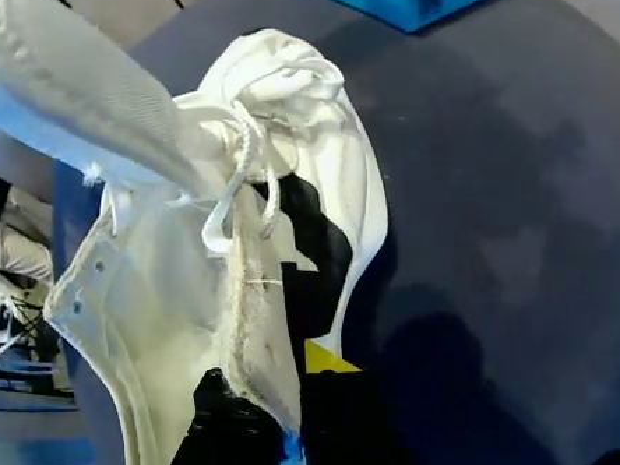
Where along the depth axis is the spot at (539, 247), counting from the camera, in metres?
Approx. 0.174 m

Where along the depth axis is the spot at (467, 247), counting from the camera, in metres?
Approx. 0.194 m

Where along the depth axis is the spot at (95, 395), counting from the camera, in metres?
Approx. 0.259 m

